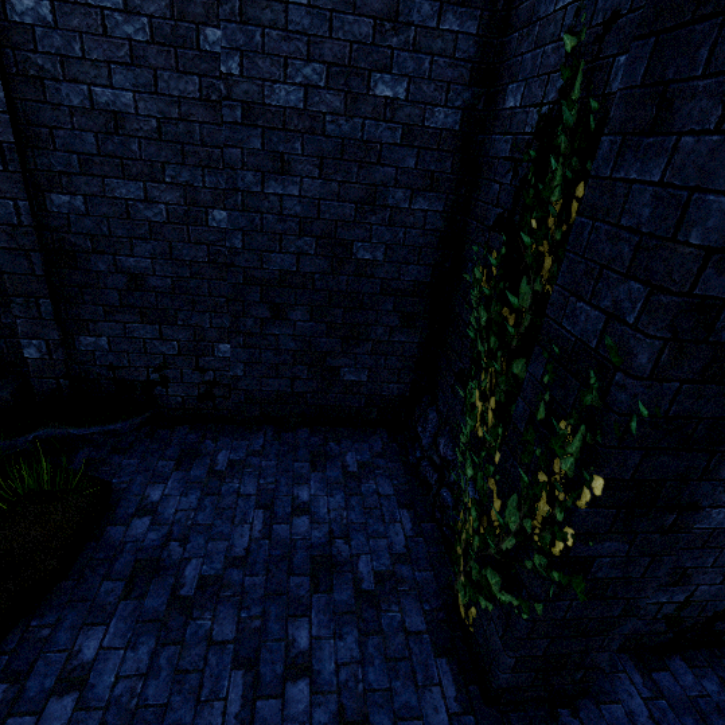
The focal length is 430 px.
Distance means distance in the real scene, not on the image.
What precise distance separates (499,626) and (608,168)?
2.81 meters

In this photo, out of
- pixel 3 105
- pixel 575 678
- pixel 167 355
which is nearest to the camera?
pixel 575 678

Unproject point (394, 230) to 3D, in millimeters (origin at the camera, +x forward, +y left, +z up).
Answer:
(4681, -349, 1432)

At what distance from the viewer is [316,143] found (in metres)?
4.21

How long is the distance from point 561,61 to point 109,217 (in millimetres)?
4173

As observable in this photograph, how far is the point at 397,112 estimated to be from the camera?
4.17 meters

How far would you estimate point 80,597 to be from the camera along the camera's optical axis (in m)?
3.39

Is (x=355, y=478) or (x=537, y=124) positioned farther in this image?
(x=355, y=478)

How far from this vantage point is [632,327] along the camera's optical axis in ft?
6.05

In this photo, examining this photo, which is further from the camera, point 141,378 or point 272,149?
point 141,378

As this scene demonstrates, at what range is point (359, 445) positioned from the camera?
18.0 feet

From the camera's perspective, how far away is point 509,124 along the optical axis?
3.71 meters

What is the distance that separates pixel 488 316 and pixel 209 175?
3.02m

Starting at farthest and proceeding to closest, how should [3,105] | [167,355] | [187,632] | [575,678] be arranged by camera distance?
[167,355] > [3,105] > [187,632] > [575,678]

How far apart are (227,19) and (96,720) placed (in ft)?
17.5

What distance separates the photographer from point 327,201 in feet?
14.7

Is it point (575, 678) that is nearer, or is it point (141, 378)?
point (575, 678)

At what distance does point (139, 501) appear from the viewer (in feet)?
14.1

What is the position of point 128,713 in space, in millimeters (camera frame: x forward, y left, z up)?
(2764, 1503, -2253)

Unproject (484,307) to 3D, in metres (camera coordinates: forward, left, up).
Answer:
(3.83, -1.09, 0.49)

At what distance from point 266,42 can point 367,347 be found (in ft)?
10.4

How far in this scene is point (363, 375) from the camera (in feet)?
17.9

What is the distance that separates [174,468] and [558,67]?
504 centimetres
